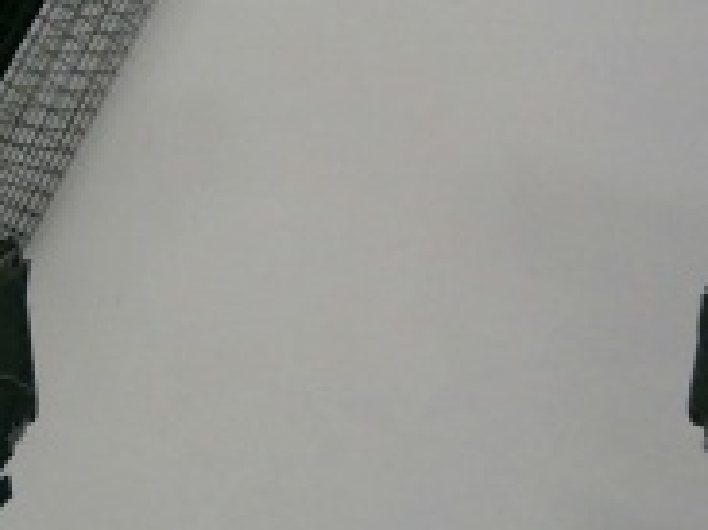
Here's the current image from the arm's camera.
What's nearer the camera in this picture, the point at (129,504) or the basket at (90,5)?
The point at (129,504) is closest.
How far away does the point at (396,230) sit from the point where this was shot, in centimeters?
I'd estimate 27 centimeters.
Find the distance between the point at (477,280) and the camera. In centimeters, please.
I'd say 24 centimeters.
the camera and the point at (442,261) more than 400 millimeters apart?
No.
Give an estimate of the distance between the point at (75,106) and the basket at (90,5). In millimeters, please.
Roughly 87 millimeters.
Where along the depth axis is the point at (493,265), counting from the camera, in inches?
Roughly 10 inches.
